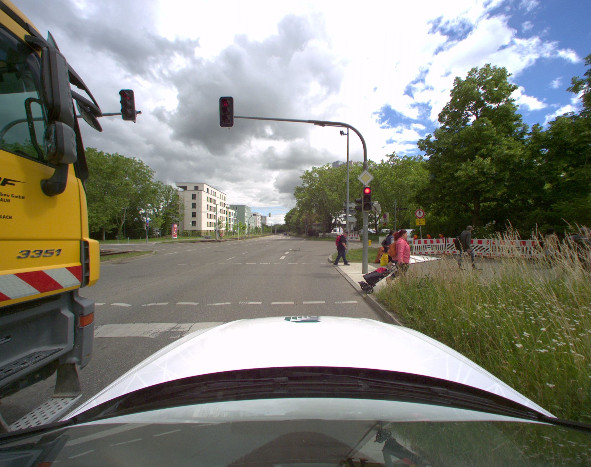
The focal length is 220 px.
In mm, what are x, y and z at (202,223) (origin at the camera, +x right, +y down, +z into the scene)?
(-31804, -2723, 72135)

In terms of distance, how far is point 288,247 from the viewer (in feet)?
71.6

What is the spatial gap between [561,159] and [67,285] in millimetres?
17646

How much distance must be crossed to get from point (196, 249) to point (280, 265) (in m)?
14.6

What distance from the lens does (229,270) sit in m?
9.04

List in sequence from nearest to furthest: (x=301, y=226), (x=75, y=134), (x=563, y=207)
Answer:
1. (x=75, y=134)
2. (x=563, y=207)
3. (x=301, y=226)

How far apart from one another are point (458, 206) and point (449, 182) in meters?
3.02

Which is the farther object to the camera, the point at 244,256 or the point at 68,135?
the point at 244,256

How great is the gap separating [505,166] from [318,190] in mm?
30947

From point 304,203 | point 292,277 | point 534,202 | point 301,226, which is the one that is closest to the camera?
point 292,277

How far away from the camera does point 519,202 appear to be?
615 inches

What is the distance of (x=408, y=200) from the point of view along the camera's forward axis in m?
17.0

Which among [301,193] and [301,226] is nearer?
[301,193]

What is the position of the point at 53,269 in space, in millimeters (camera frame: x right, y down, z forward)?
(-1660, 251, 1491)

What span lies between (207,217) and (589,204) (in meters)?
80.5

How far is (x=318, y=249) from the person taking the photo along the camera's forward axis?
1932cm

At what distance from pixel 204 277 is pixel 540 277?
27.1 ft

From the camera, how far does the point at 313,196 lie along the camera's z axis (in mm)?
43157

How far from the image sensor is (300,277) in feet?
24.6

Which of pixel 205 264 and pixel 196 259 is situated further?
pixel 196 259

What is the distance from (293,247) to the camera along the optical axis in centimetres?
2198

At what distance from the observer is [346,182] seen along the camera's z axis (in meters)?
14.0

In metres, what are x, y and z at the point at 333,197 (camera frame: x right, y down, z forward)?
(5.93, -6.03, 39.20)
